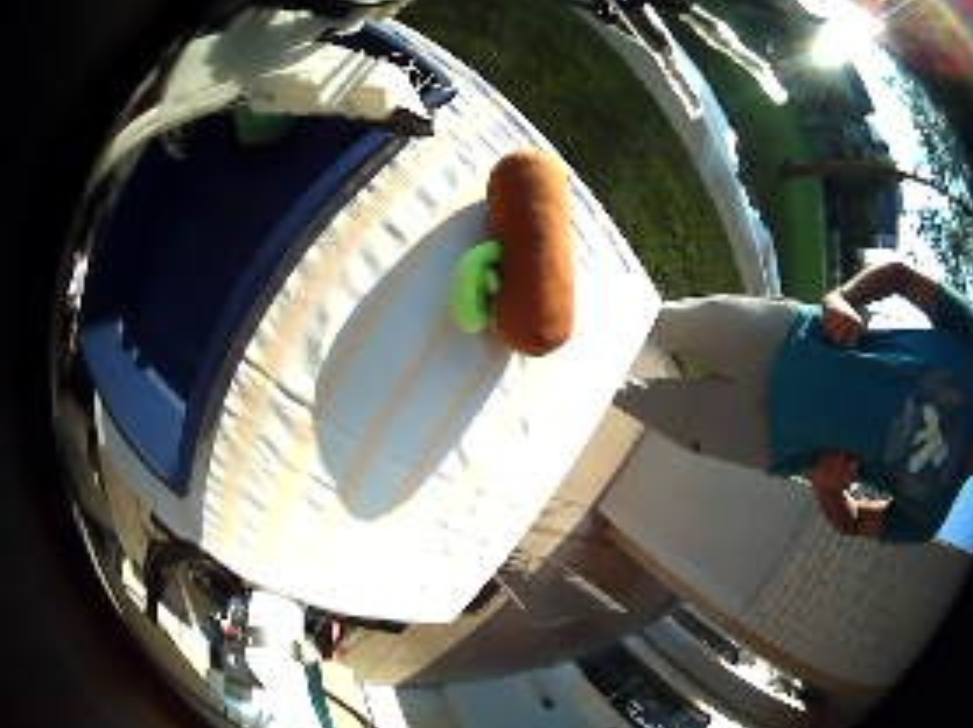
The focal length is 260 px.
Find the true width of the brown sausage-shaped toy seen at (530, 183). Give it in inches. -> Approximately 2.4 inches.
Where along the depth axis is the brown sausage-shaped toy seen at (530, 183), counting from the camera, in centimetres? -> Approximately 20.2 centimetres.
